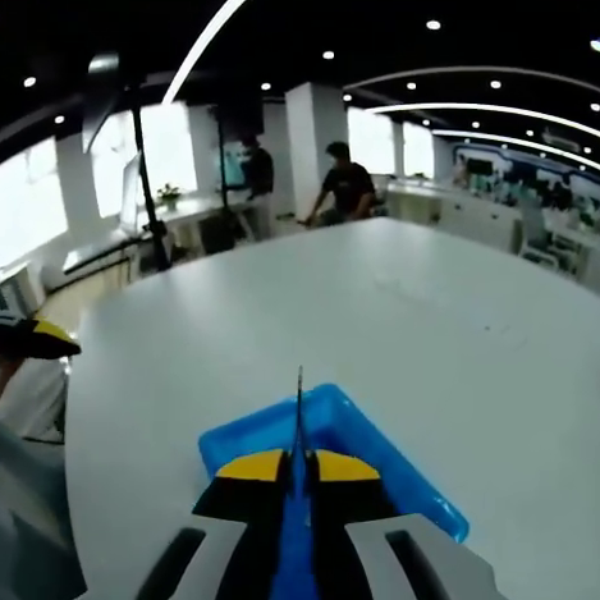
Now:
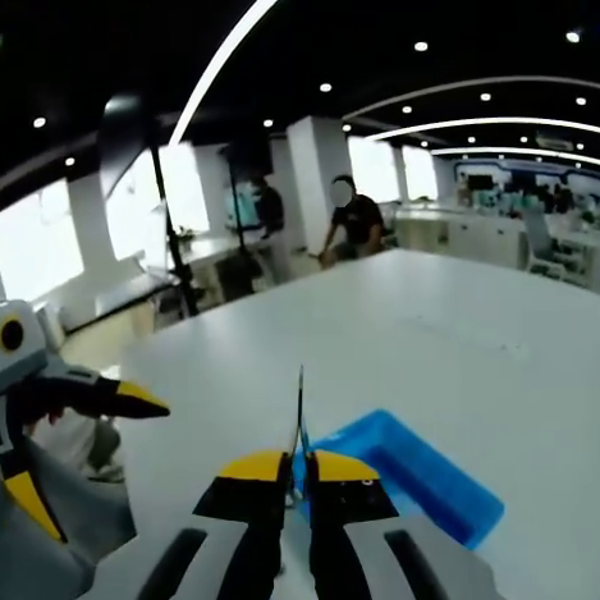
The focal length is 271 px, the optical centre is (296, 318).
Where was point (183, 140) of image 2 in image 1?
[176, 99]
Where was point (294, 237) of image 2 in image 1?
[282, 202]
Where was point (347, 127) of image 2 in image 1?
[347, 97]
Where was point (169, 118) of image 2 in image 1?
[159, 77]
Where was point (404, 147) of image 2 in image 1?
[405, 123]
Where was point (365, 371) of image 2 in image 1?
[332, 339]
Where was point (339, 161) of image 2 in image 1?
[336, 131]
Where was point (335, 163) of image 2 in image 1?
[332, 131]
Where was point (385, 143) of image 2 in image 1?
[386, 117]
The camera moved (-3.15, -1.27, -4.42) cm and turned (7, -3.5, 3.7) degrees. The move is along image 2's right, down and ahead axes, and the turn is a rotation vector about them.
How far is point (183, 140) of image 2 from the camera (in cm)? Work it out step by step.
In image 1: (176, 99)
Lens distortion: too large to triangulate
Depth: about 327.4 cm
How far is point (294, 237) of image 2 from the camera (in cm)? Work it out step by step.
In image 1: (282, 202)
Lens distortion: too large to triangulate
Depth: about 463.8 cm
